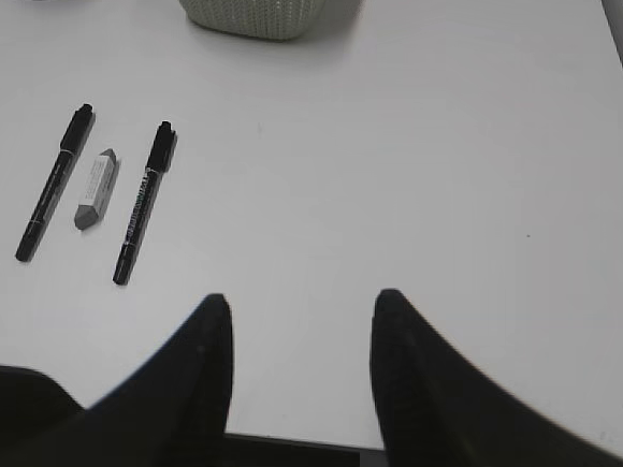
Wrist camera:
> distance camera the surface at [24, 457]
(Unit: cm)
6.3
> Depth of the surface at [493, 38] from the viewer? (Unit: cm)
49.8
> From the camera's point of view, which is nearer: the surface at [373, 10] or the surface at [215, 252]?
surface at [215, 252]
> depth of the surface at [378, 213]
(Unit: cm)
39.2
